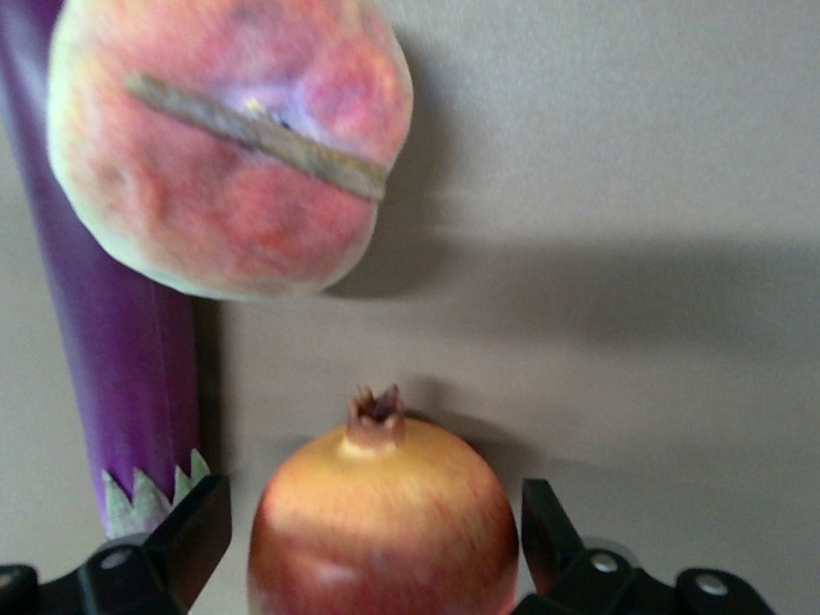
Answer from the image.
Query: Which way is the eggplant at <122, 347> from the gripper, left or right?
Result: left
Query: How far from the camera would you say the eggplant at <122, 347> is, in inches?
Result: 6.0
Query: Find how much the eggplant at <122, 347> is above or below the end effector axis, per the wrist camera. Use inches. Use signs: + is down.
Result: -1.9
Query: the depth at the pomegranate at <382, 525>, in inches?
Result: 4.5
